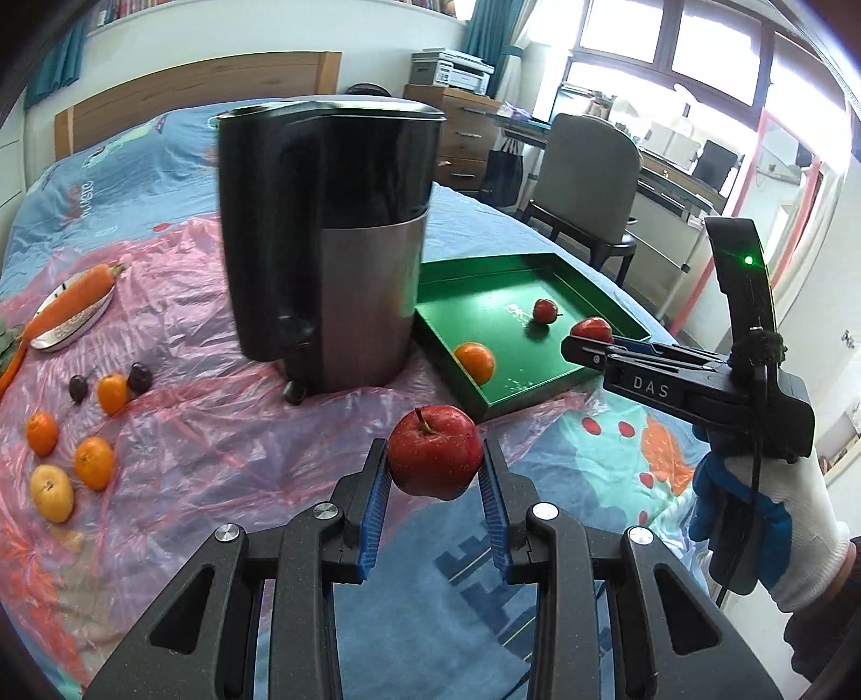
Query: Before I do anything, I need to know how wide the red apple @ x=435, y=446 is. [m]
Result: 0.031
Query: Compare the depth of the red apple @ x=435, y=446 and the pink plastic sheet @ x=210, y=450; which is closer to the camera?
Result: red apple
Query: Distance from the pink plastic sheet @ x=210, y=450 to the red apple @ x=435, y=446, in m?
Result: 0.212
